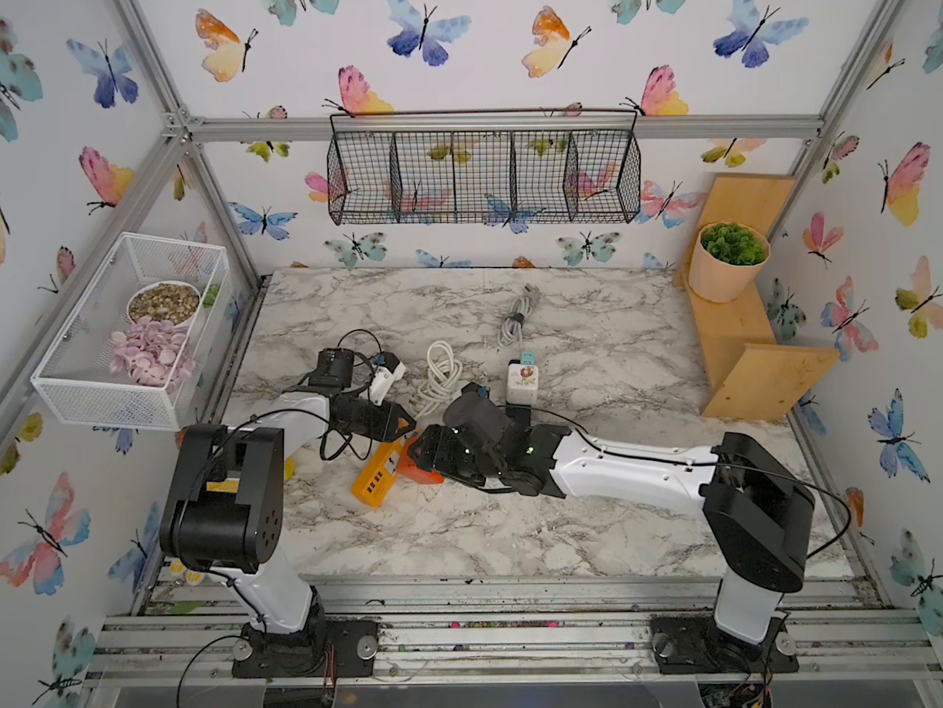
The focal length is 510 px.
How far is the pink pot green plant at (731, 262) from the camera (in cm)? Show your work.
Edges: (731, 222), (731, 303)
Physical span: about 16.6 cm
Apparent span = 303 - 222 = 81 px
Depth = focal length * physical span / apparent span = 510 * 16.6 / 81 = 104.5 cm
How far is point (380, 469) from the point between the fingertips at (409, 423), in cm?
10.7
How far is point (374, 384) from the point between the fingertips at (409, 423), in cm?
12.7
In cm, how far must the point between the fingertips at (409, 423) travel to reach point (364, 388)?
14.3
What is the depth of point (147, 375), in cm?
62.7
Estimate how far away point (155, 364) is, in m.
0.631
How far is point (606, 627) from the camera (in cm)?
78.1
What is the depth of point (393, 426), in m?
0.869
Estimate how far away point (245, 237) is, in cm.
117.1
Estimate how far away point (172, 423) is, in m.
0.663
